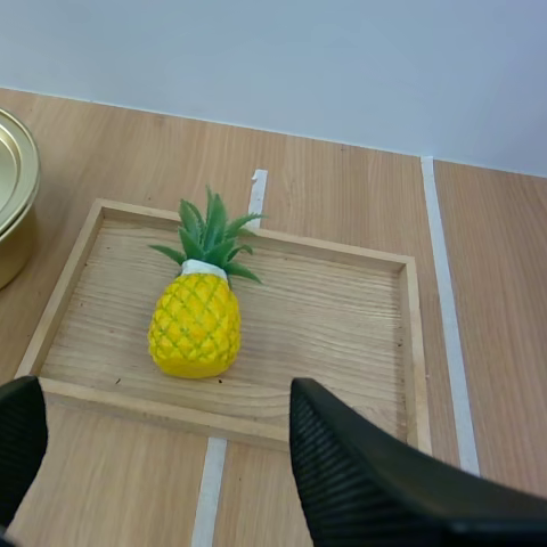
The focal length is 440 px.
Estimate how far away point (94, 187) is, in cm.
39.7
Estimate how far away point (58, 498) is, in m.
0.261
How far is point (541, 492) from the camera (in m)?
0.281
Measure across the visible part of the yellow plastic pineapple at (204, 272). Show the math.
Actual size ≈ 13.0 cm
Opposite edges: (201, 377), (208, 189)
Size in pixels = √((208 - 201)² + (377 - 189)²) = 188 px
